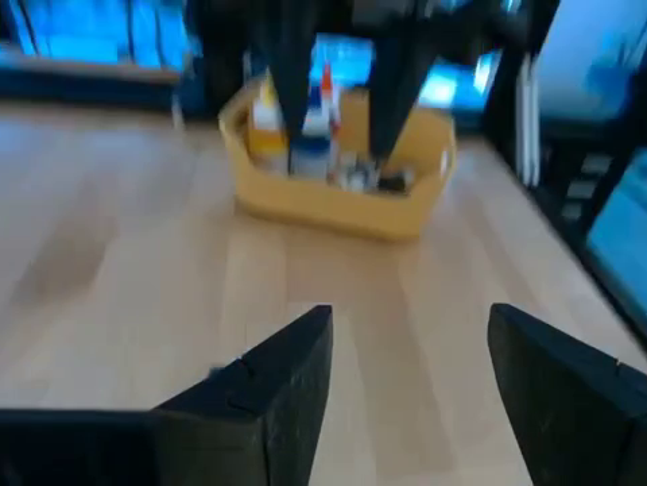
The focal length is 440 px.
How much distance lies between the surface at (473, 220) and the surface at (214, 240), point to point?
A. 51.4 centimetres B. 101.4 centimetres C. 26.1 centimetres D. 13.2 centimetres
=> C.
Distance from camera: which is greater, the surface at (332, 96) or the surface at (481, 338)?
A. the surface at (332, 96) B. the surface at (481, 338)
=> A.
please estimate depth for the surface at (214, 240)
A. 38.2 centimetres B. 12.5 centimetres C. 21.8 centimetres D. 66.8 centimetres
=> A.
